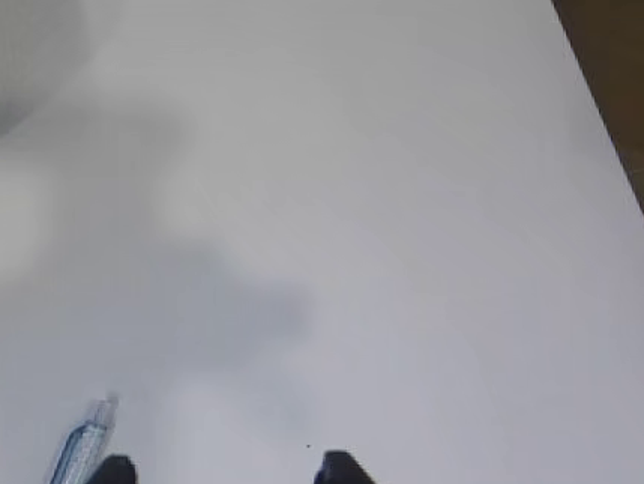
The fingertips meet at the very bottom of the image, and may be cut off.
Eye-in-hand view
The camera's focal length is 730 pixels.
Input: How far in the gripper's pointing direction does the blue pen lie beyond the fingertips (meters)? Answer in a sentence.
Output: The fingertips would come level with the blue pen after a forward move of 0.193 m.
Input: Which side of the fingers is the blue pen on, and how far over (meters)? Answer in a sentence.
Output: Measured sideways from the fingers, the position of the blue pen is 0.064 m left.
